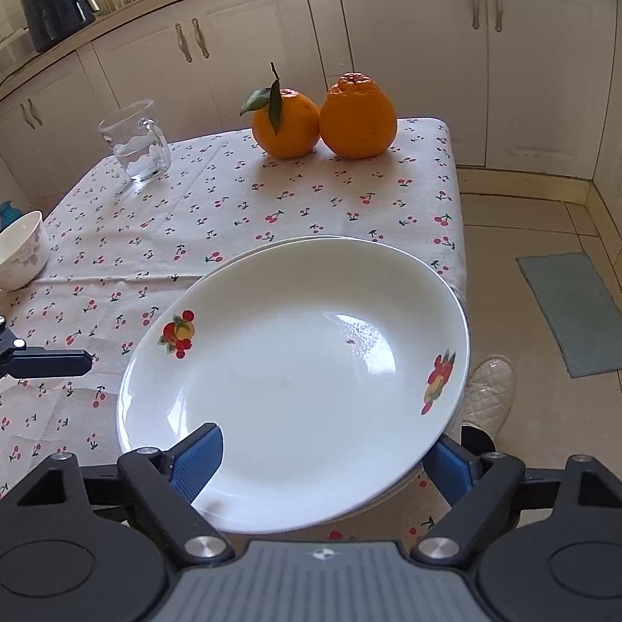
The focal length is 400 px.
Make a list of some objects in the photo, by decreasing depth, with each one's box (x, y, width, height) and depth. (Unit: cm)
- white quilted slipper: [448, 356, 68, 83]; 64.7 cm
- clear glass mug: [99, 99, 73, 83]; 39.3 cm
- orange fruit: [251, 89, 69, 70]; 37.1 cm
- orange fruit: [320, 73, 77, 86]; 34.1 cm

